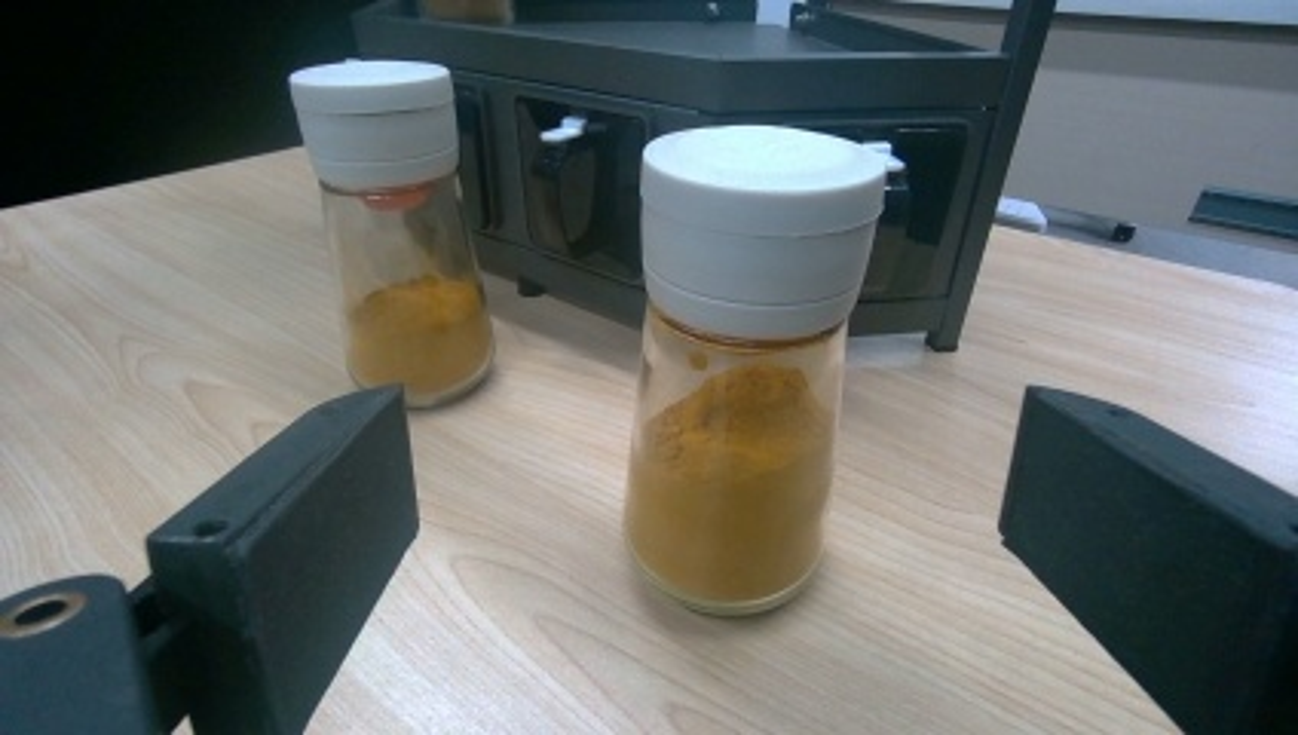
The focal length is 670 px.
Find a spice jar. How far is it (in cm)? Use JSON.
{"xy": [763, 194], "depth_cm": 15.5}
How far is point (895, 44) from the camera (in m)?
0.40
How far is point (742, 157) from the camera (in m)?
0.17
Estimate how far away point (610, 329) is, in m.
0.41
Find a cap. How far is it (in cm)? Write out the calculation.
Position in the image: (375, 105)
Edges: (304, 131), (453, 114)
Size in the image = √((453 - 304)² + (131 - 114)²) = 150 px
Real size ≈ 5.9 cm
Distance = focal length · real size / size in the image = 670 · 5.9 / 150 = 26.4 cm
